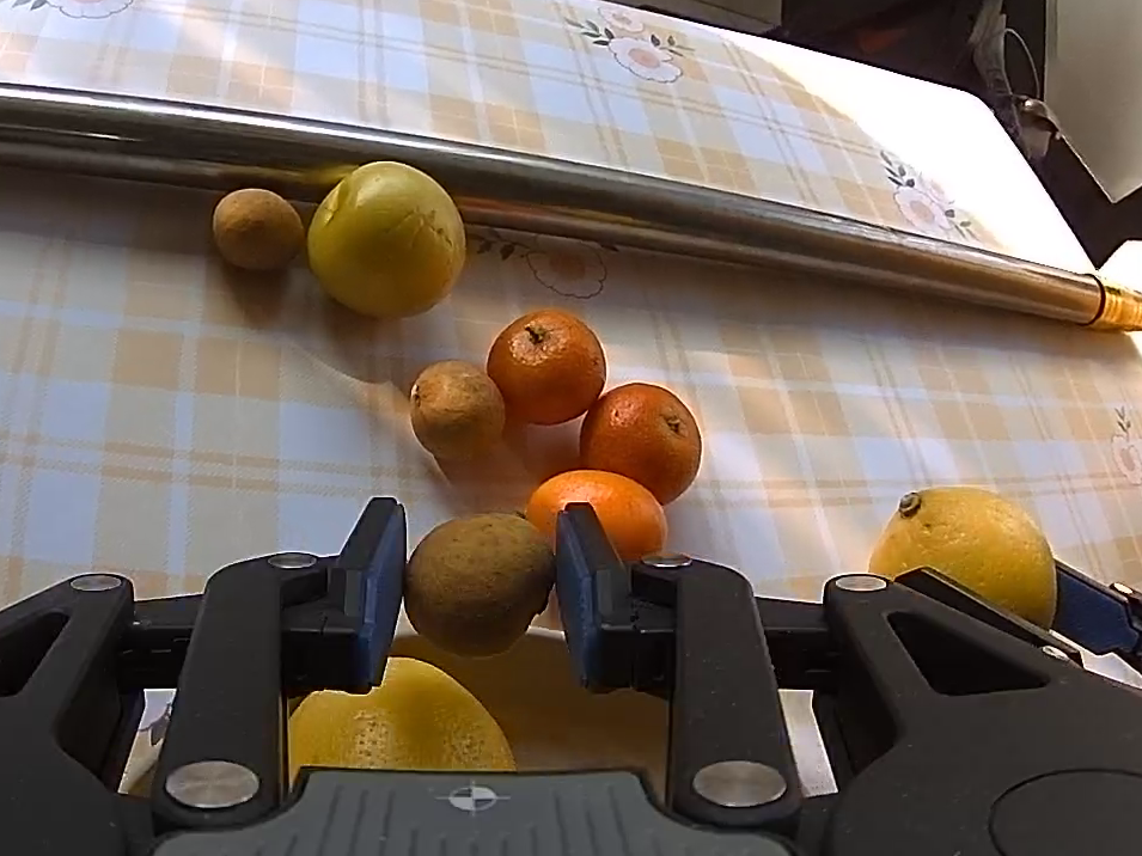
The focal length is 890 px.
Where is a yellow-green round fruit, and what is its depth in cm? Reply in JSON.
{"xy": [972, 535], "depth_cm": 20.9}
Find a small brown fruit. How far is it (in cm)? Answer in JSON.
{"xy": [255, 227], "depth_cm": 26.2}
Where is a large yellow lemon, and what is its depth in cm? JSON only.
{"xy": [421, 717], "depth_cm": 16.0}
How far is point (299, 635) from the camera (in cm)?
9.6
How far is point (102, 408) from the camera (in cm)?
23.0
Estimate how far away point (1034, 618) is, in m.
0.200
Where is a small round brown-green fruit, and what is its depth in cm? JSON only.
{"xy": [475, 573], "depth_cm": 11.9}
